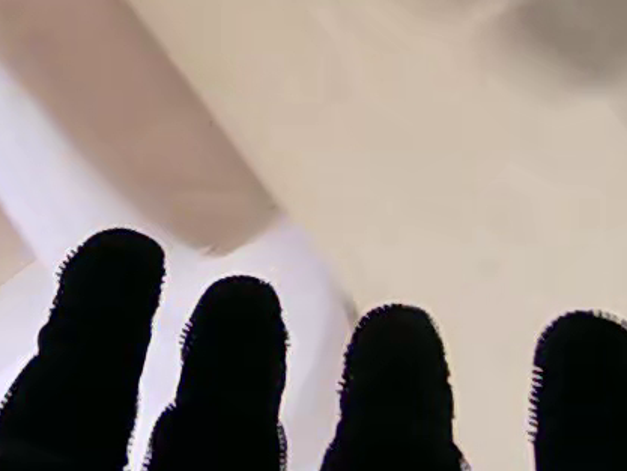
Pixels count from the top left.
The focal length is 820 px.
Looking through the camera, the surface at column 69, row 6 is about 58 centimeters away.
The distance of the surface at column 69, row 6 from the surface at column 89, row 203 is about 15 centimeters.
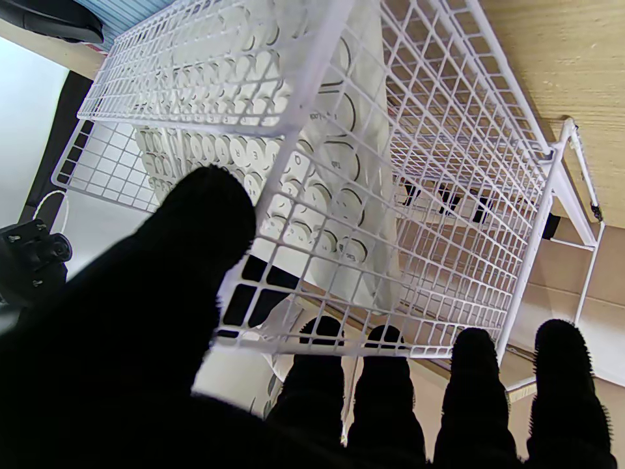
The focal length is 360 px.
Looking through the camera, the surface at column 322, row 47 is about 10 centimeters away.
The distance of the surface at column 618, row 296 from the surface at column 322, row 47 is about 40 centimeters.
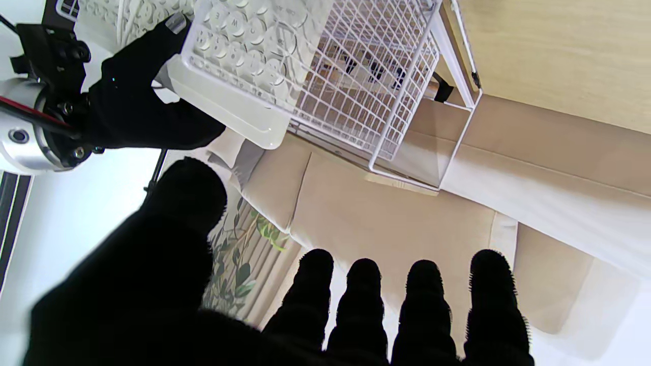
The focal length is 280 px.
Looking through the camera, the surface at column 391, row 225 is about 48 centimeters away.
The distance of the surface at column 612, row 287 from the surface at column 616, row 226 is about 7 centimeters.
